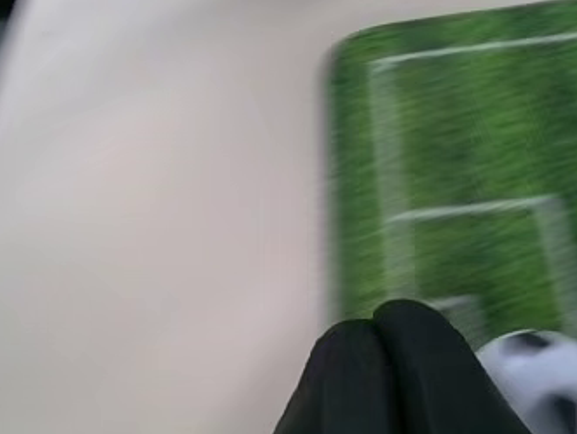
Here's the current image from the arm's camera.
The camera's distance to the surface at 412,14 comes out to 186 millimetres.
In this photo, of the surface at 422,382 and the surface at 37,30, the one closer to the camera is the surface at 422,382.
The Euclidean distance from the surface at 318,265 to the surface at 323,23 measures 80 millimetres.
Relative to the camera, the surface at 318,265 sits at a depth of 142 millimetres.
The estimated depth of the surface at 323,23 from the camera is 192 millimetres.
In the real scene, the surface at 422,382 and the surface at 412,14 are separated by 138 millimetres, point to point.
